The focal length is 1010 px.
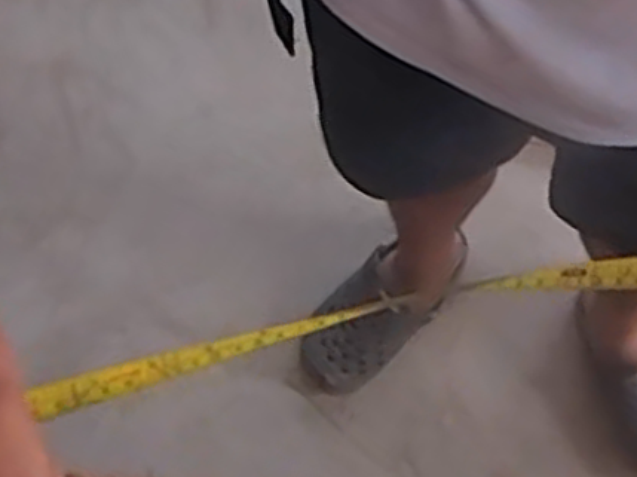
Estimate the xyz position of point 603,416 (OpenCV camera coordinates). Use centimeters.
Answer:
(35.8, 22.4, 127.3)

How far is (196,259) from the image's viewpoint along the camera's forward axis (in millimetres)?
1376

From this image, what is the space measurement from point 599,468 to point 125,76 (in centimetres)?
84.7

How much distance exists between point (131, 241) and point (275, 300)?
0.220 meters

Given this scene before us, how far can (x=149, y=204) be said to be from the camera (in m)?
1.413

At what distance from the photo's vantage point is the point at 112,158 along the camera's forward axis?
142.9cm

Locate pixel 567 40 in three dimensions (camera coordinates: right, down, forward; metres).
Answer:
(0.125, -0.099, 0.506)

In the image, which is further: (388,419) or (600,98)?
(388,419)

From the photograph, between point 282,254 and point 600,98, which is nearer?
point 600,98

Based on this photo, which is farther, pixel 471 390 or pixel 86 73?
pixel 86 73

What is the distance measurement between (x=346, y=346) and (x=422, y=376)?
0.105 meters

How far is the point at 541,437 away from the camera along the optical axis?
1.270 m

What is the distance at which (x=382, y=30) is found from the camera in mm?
560

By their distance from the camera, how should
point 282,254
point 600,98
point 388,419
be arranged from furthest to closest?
1. point 282,254
2. point 388,419
3. point 600,98

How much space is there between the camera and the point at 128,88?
4.823 ft

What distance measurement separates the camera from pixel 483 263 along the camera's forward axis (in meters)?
1.296

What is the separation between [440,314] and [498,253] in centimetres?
10.8

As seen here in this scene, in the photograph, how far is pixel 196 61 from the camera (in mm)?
1500

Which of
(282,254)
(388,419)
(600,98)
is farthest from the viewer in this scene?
(282,254)

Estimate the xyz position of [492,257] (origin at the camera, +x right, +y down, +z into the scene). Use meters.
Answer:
(0.222, 0.025, 1.296)

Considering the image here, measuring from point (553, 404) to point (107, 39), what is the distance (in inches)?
31.79

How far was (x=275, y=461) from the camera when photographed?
119.6 centimetres

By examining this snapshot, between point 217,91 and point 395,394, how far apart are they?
0.535 metres
